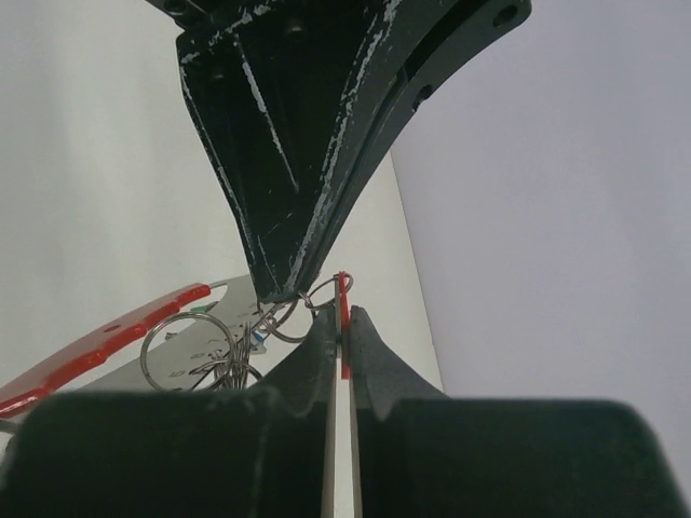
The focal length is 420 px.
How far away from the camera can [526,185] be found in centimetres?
67.9

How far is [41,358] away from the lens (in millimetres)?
323

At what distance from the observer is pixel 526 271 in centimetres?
69.0

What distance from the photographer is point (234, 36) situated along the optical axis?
12.2 cm

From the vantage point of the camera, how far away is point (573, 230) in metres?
0.643

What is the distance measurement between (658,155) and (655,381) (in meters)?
0.317

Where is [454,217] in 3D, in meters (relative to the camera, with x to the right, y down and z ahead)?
(0.193, -0.085, 0.759)

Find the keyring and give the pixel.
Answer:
(227, 371)

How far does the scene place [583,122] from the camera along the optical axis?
0.621 metres

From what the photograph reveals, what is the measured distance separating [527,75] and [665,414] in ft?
1.790

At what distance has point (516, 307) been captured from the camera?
0.705m

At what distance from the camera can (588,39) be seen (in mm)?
608

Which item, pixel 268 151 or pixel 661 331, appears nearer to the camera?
pixel 268 151

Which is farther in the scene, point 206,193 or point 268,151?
point 206,193

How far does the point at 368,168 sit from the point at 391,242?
619mm

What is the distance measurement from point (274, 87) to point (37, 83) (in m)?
0.352

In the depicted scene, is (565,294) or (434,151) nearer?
(565,294)

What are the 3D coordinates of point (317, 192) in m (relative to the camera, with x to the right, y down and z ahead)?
(-0.009, -0.022, 0.126)
